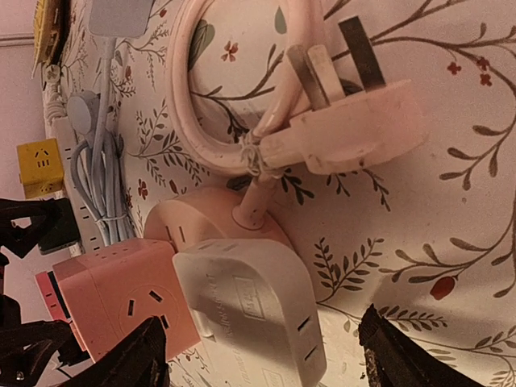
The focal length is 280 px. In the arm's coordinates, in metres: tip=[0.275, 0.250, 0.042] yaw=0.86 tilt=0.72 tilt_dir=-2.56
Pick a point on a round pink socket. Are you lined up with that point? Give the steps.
Round pink socket: at (211, 219)
Where the gripper would land if it went straight down: (263, 332)
Error right in the image: about -0.031 m
Error up in the image: about 0.036 m
Image right, in the arm's axes = (cos(yaw), sin(yaw)) = (cos(0.86), sin(0.86)) = (0.652, 0.758)
Image up, in the arm's axes = (-sin(yaw), cos(yaw)) = (-0.758, 0.652)
Move = error right * image right + error up * image up = -0.031 * (0.652, 0.758) + 0.036 * (-0.758, 0.652) = (-0.048, 0.000) m
Goal = tip + move = (0.275, 0.250) + (-0.048, 0.000) = (0.227, 0.250) m
Length of the move = sqrt((-0.048)^2 + 0.000^2) = 0.048 m
Lined up (within 0.02 m)? 0.048 >= 0.02, so no
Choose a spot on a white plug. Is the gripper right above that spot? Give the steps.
White plug: at (250, 310)
Where the gripper would land if it went straight down: (263, 332)
Error right in the image: about 0.004 m
Error up in the image: about 0.020 m
Image right, in the arm's axes = (cos(yaw), sin(yaw)) = (cos(0.86), sin(0.86)) = (0.652, 0.758)
Image up, in the arm's axes = (-sin(yaw), cos(yaw)) = (-0.758, 0.652)
Move = error right * image right + error up * image up = 0.004 * (0.652, 0.758) + 0.020 * (-0.758, 0.652) = (-0.013, 0.016) m
Goal = tip + move = (0.275, 0.250) + (-0.013, 0.016) = (0.262, 0.266) m
Length of the move = sqrt((-0.013)^2 + 0.016^2) = 0.021 m
Lined up (within 0.02 m)? 0.021 >= 0.02, so no
